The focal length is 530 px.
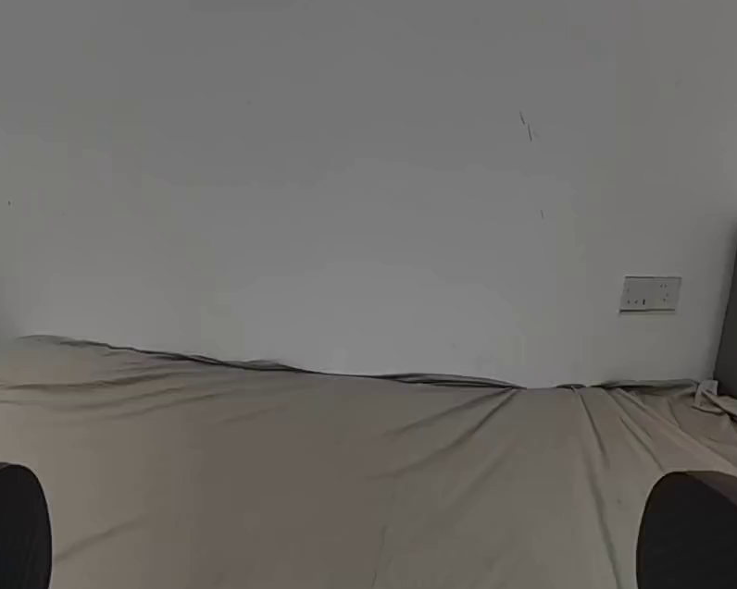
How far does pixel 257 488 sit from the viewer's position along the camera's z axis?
2.844 feet

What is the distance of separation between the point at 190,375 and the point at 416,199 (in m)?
0.69

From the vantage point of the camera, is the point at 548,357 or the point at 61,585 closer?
the point at 61,585

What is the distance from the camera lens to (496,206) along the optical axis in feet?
4.00

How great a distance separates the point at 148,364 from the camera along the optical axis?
1270 mm

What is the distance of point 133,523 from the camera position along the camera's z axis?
72.8 cm

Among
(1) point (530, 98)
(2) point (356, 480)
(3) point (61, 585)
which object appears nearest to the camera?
(3) point (61, 585)

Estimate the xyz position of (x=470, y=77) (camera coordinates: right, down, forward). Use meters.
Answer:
(0.241, -0.497, 1.130)

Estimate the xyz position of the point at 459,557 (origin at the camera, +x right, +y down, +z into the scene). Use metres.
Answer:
(0.138, 0.402, 0.738)

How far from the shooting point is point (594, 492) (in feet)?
2.90

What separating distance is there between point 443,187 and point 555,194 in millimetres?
277

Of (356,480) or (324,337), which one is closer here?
(356,480)

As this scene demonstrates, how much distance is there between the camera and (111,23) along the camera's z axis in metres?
1.10

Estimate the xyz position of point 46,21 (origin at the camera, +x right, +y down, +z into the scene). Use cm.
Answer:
(-85.8, -69.9, 109.0)

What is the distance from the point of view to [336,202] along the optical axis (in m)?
1.22

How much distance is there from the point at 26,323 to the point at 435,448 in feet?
3.90

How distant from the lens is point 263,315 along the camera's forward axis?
1.31 metres

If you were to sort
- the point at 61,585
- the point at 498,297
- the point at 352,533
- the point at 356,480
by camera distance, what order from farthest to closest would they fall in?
the point at 498,297
the point at 356,480
the point at 352,533
the point at 61,585

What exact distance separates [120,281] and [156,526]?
0.76 meters

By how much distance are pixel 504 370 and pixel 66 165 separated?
1267mm

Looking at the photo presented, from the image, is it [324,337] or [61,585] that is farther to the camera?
[324,337]

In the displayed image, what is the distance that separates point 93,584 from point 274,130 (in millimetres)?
993

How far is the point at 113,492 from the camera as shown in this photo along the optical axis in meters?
0.79
